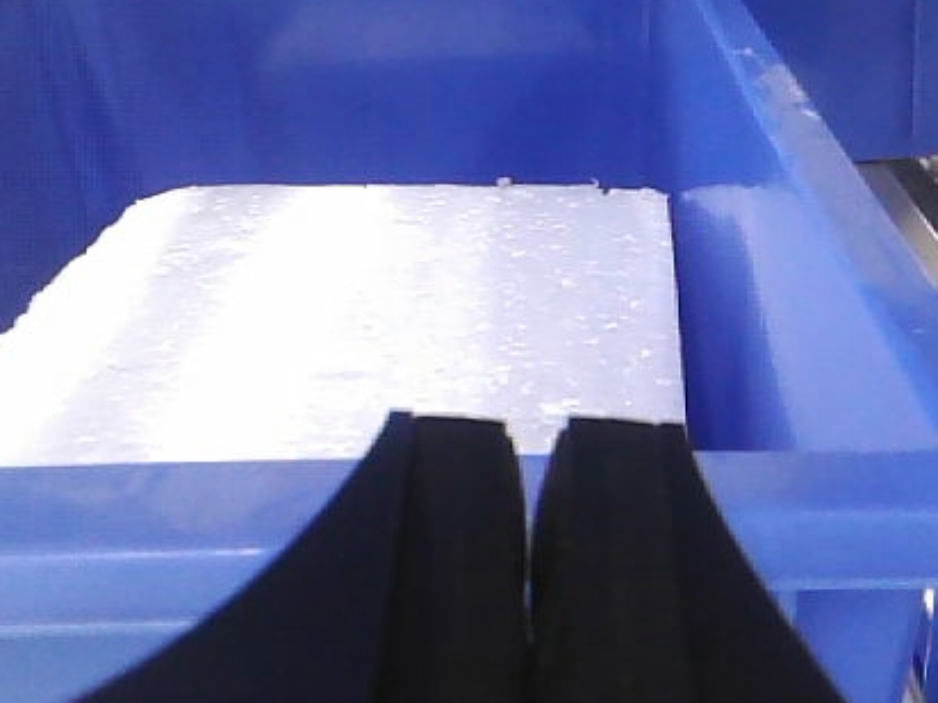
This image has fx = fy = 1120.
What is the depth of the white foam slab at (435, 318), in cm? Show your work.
True size ~ 24.0 cm
Opposite edges: (13, 329), (675, 312)
Apparent size = sqrt((675 - 13)**2 + (329 - 312)**2) = 662 px
Depth = focal length * true size / apparent size = 1120 * 24.0 / 662 = 40.6 cm
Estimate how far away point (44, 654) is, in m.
0.164
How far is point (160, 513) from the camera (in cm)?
15.6
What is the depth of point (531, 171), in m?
0.626
